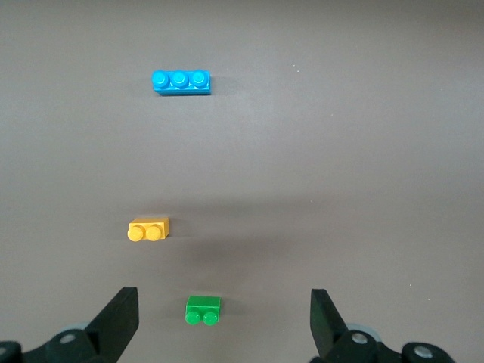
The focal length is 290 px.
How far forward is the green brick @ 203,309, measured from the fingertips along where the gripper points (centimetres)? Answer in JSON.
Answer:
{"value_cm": 36.9}
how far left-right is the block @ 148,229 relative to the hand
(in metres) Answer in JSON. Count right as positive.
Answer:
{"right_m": -0.156}
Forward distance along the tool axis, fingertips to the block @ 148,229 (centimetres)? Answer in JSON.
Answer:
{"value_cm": 33.9}
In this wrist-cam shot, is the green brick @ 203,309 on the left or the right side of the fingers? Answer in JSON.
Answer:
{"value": "left"}
